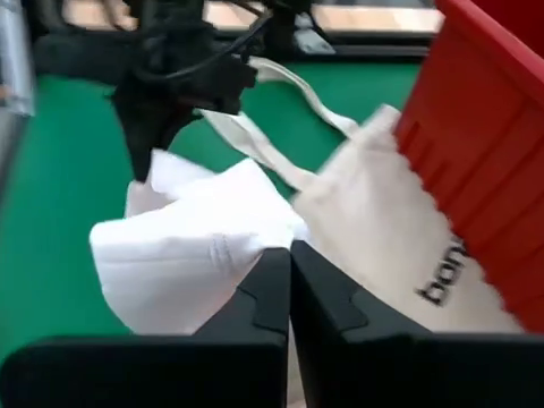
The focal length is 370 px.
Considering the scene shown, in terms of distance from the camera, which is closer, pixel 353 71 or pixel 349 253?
pixel 349 253

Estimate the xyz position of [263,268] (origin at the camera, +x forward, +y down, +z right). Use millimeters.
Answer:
(86, 15, -2)

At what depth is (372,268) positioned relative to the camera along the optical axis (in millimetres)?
398

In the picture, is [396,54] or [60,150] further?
[396,54]

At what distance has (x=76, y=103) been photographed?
0.49 metres

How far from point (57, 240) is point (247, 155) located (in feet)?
0.79

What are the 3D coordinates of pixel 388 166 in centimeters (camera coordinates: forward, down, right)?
(47.8, -4.8, 14.7)

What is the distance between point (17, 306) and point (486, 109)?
469 millimetres

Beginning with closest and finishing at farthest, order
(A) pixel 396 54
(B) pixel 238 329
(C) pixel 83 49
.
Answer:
(B) pixel 238 329 < (C) pixel 83 49 < (A) pixel 396 54

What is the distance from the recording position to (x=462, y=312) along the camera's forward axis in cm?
38.3

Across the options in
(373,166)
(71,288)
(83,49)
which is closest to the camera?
(83,49)

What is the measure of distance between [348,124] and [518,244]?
0.25m

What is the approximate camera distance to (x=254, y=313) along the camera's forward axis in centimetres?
6.5

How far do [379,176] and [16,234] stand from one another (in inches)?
16.51

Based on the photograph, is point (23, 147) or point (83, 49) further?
point (23, 147)

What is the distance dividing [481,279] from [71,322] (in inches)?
16.41

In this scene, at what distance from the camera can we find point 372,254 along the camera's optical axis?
0.41m

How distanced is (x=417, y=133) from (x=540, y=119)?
0.16m

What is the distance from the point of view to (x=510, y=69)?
0.30 metres

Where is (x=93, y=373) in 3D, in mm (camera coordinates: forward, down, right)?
(34, 16, -17)

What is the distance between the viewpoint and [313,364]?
0.08 meters

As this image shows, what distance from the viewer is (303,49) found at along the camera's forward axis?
1.935 ft

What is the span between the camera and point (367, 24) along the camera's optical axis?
2.127ft
